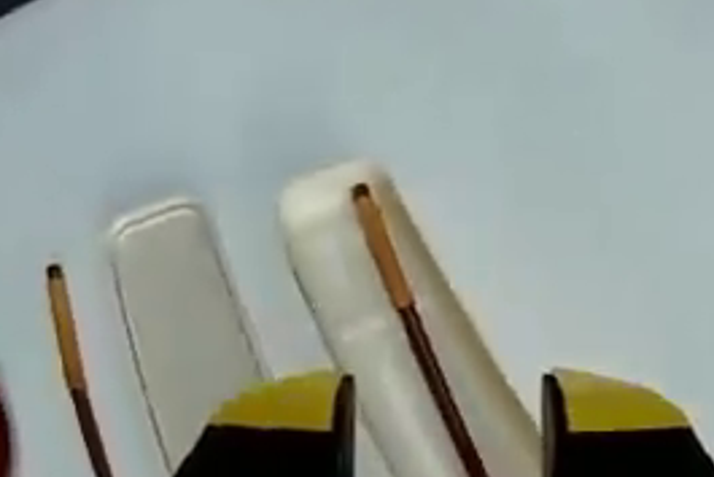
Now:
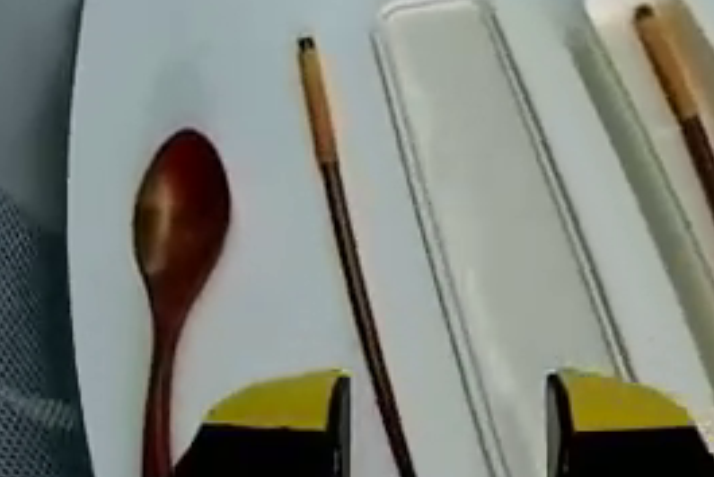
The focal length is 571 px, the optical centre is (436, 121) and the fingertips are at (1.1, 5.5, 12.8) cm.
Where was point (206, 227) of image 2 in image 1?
out of view
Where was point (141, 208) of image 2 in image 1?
out of view
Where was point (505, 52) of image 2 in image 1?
[222, 257]
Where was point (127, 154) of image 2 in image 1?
out of view
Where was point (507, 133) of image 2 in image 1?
[227, 340]
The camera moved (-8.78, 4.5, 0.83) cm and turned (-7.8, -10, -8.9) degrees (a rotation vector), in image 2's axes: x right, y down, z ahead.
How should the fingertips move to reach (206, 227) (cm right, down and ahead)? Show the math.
In image 1: out of view, so can't triangulate
Depth by eye ≈ 19.0 cm
Right of the camera ≈ -8.3 cm
Down from the camera ≈ 3.8 cm
Offset = (right, down, depth) - fingertips = (-8.3, 3.8, 19.0) - (1.1, 5.5, 12.8) = (-9.4, -1.7, 6.2) cm
If I closed now, would that point be between the fingertips? no
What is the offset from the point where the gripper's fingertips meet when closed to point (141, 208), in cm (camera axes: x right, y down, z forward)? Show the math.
In image 1: out of view, so can't triangulate
Depth by eye ≈ 19.2 cm
Right of the camera ≈ -11.1 cm
Down from the camera ≈ 3.3 cm
Offset = (right, down, depth) - fingertips = (-11.1, 3.3, 19.2) - (1.1, 5.5, 12.8) = (-12.2, -2.2, 6.4) cm
If I closed now, would that point be between the fingertips? no
